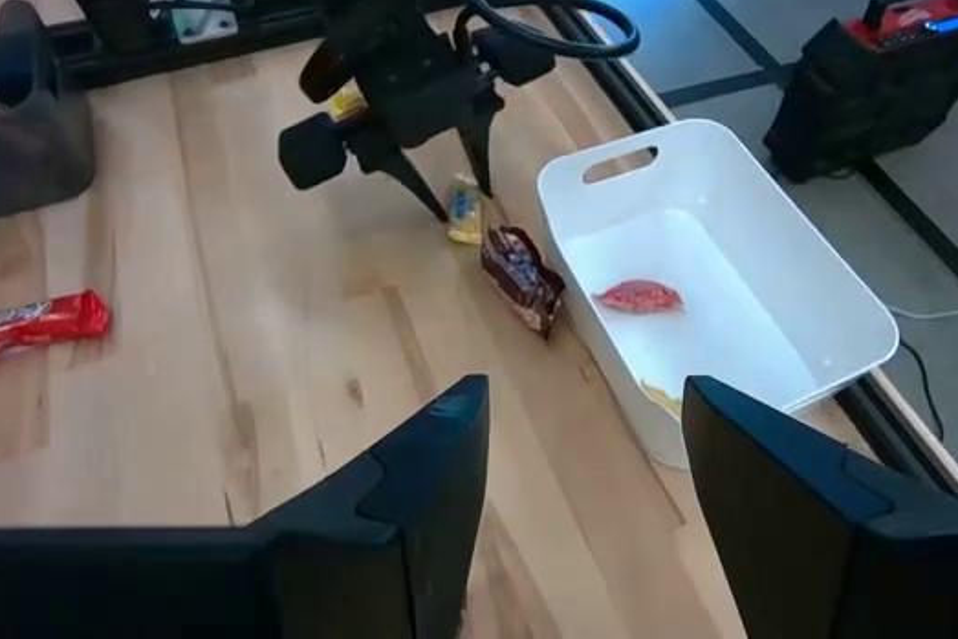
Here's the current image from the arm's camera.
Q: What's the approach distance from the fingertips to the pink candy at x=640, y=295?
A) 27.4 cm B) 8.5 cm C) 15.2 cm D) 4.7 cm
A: A)
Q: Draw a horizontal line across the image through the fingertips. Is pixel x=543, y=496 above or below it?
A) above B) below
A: B)
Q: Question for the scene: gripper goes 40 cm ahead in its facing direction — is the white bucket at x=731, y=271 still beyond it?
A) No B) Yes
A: A)
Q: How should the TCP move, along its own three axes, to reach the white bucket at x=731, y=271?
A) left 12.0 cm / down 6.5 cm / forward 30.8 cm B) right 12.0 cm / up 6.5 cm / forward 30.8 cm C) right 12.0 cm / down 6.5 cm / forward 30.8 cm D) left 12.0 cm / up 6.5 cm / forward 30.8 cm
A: C)
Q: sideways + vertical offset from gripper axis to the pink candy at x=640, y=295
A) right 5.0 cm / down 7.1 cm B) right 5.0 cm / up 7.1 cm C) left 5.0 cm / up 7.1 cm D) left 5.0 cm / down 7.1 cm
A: A)
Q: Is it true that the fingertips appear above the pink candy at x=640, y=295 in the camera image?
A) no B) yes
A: A)
